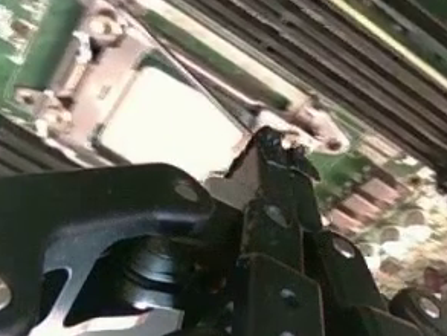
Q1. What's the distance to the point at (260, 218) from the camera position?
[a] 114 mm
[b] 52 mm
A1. [a] 114 mm

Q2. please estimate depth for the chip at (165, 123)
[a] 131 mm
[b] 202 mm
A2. [b] 202 mm

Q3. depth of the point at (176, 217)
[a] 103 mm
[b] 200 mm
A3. [a] 103 mm

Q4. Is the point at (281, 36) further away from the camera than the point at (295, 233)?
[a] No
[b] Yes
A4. [b] Yes

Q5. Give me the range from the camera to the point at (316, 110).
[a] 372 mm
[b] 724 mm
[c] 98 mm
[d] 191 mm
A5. [d] 191 mm

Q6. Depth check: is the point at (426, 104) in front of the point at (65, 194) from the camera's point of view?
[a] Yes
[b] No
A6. [b] No

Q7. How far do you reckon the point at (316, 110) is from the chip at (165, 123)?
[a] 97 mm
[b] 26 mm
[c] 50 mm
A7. [c] 50 mm

